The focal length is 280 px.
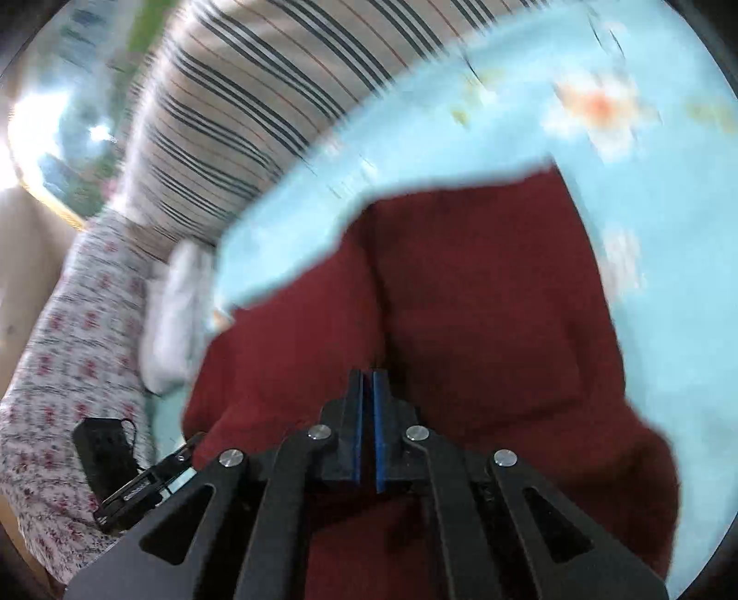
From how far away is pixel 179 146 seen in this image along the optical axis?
0.35 m

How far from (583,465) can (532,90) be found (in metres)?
0.27

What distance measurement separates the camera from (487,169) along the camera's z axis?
0.614 ft

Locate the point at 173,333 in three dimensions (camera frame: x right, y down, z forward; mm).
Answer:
(-400, 62, 487)

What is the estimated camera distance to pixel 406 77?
0.841ft

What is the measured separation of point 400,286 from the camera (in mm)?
192

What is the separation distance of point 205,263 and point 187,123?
0.33m

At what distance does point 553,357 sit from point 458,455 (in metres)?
0.08

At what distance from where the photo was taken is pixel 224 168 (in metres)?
0.40

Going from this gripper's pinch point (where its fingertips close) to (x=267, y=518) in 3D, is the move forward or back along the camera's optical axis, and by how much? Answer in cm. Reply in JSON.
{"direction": "back", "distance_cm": 8.4}

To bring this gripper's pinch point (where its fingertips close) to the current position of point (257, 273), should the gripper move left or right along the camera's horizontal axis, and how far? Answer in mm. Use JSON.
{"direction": "left", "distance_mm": 162}

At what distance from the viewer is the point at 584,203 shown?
0.12m

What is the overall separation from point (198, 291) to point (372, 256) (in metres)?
0.50

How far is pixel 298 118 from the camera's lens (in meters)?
0.33

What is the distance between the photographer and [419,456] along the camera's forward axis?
0.07 m

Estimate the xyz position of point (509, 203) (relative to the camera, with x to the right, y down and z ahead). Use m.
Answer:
(0.093, -0.064, 0.159)

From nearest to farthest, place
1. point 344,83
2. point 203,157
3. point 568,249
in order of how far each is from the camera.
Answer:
1. point 568,249
2. point 344,83
3. point 203,157

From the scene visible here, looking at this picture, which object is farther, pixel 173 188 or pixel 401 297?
pixel 173 188

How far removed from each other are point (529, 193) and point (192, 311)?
0.61 meters

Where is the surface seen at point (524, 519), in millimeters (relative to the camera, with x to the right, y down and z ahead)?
(36, 49, 43)

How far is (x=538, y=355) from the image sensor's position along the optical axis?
0.383 feet

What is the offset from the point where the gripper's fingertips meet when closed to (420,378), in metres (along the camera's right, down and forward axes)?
(0.030, 0.006, 0.024)

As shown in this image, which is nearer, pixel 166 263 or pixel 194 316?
pixel 194 316

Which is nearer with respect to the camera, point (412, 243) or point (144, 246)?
point (412, 243)

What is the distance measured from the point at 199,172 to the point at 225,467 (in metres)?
0.51

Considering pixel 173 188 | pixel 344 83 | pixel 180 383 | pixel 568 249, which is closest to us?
pixel 568 249

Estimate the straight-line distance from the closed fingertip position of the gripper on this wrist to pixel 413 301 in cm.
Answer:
7.0
